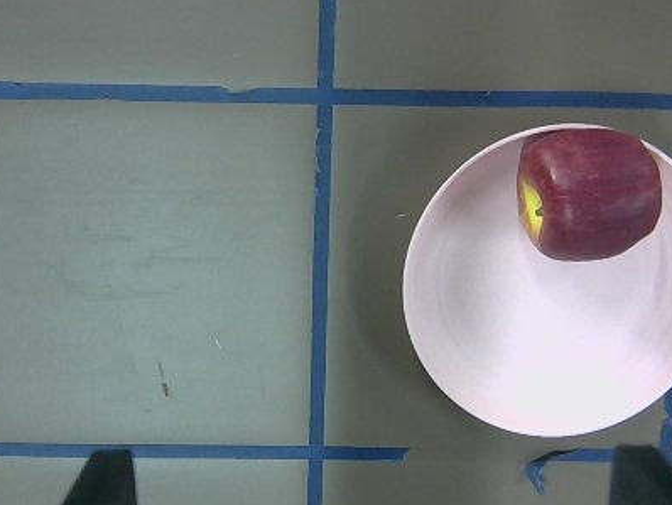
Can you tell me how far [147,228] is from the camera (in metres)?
0.499

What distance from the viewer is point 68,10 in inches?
18.62

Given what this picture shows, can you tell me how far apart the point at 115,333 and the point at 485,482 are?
10.58 inches

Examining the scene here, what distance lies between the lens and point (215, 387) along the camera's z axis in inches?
20.46

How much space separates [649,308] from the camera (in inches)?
20.24

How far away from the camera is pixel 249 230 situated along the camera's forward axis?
1.646 ft

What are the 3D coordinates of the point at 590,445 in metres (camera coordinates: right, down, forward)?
(0.172, 0.131, 0.537)

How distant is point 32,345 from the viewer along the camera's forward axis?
0.509 meters

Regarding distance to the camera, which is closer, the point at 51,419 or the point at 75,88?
the point at 75,88

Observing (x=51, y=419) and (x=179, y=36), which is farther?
(x=51, y=419)

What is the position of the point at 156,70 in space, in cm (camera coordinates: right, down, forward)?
(-10.9, -11.1, 48.1)

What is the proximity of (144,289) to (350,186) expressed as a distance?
0.485 ft

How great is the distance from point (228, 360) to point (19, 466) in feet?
0.530

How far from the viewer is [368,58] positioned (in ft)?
1.593

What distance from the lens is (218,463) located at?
52.9cm

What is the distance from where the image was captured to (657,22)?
488 mm

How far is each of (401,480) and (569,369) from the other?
0.136 metres

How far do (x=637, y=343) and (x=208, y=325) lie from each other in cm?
27.9

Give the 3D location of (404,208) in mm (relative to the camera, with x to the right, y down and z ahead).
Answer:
(43, -28, 503)

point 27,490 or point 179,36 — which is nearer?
point 179,36

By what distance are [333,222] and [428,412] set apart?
0.473 feet
